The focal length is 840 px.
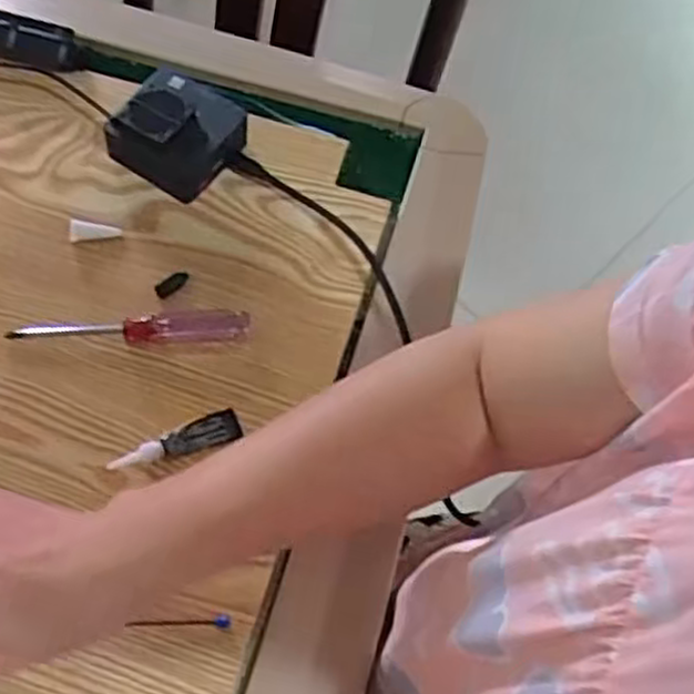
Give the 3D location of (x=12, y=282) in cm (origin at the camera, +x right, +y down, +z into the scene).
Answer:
(-22.1, -4.3, 52.3)

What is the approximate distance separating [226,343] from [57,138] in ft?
0.685

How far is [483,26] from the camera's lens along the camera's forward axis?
4.794 feet

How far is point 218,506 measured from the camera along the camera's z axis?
38.3 centimetres

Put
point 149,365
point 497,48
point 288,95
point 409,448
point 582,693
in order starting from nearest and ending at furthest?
1. point 582,693
2. point 409,448
3. point 149,365
4. point 288,95
5. point 497,48

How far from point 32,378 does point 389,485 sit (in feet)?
0.766

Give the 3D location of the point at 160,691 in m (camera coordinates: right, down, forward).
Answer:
(-0.098, 0.179, 0.431)

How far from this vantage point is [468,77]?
61.78 inches

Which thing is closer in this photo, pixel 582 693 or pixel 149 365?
pixel 582 693

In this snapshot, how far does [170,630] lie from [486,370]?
214 millimetres

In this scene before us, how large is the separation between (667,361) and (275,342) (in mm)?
255

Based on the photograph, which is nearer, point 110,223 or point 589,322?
point 589,322

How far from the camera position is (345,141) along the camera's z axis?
617 millimetres

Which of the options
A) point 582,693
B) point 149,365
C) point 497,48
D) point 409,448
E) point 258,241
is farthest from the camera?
point 497,48

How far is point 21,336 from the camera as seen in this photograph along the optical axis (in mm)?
500

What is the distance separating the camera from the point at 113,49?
632mm

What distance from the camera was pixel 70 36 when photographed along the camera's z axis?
596 mm

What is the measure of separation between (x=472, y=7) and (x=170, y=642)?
4.081 ft

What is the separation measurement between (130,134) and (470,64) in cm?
112.2

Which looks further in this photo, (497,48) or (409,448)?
(497,48)

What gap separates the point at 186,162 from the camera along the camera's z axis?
1.824 feet

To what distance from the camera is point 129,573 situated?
0.362 m

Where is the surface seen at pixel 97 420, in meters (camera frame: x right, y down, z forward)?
(-0.152, 0.045, 0.491)
